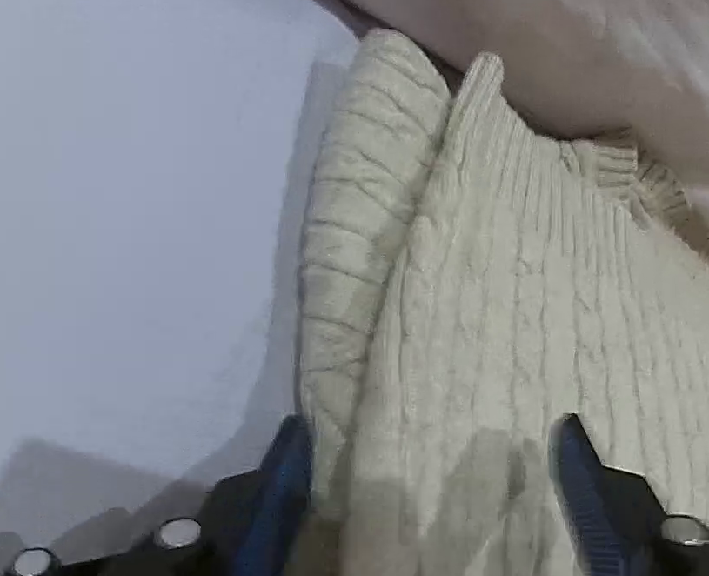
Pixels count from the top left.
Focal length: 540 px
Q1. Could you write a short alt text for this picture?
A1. A robot gripper reaches over a cream cable-knit sweater lying on a pale surface.

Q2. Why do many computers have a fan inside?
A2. The fan moves air over hot parts such as the processor so they don't overheat.

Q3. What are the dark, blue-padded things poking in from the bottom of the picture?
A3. They look like the two fingers of a gripper.

Q4. depth of the spot at (x=258, y=485)
Give it in metres.
A4. 0.09 metres.

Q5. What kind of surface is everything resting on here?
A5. It is a smooth, pale bluish-white surface that looks like it could be a sheet.

Q6. I'm trying to figure out if the spot at (x=307, y=183) or the spot at (x=683, y=269) is closer to the camera. Which?
A6. The spot at (x=307, y=183).

Q7. Say which is more distant from the camera: the spot at (x=518, y=104) or the bed sheet located at (x=3, y=163).
A7. The spot at (x=518, y=104).

Q8. In this picture, how far from the camera is the cream knit sweater located at (x=525, y=354) (metres)?
A8. 0.15 metres.

